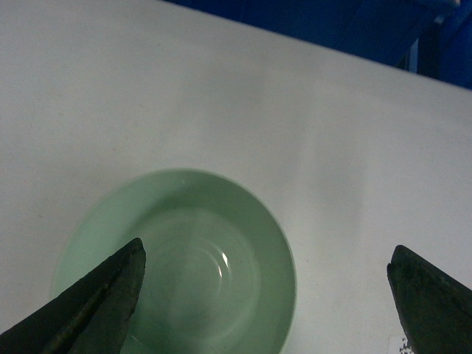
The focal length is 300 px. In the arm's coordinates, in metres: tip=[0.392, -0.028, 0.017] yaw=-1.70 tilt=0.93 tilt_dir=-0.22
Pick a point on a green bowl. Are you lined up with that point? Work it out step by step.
Green bowl: at (192, 265)
Where the gripper would land, going straight down: (239, 276)
Offset right in the image ≈ -0.031 m
Offset up in the image ≈ 0.005 m
Image right, in the arm's axes = (cos(yaw), sin(yaw)) = (cos(-1.70), sin(-1.70)) = (-0.129, -0.992)
Image up, in the arm's axes = (-sin(yaw), cos(yaw)) = (0.992, -0.129)
Move = offset right · image right + offset up · image up = -0.031 · (-0.129, -0.992) + 0.005 · (0.992, -0.129) = (0.009, 0.030) m
Goal = tip + move = (0.392, -0.028) + (0.009, 0.030) = (0.401, 0.002) m
Length of the move = √(0.009² + 0.030²) = 0.031 m
Lined up (within 0.02 m)? 0.031 ≥ 0.02, so no
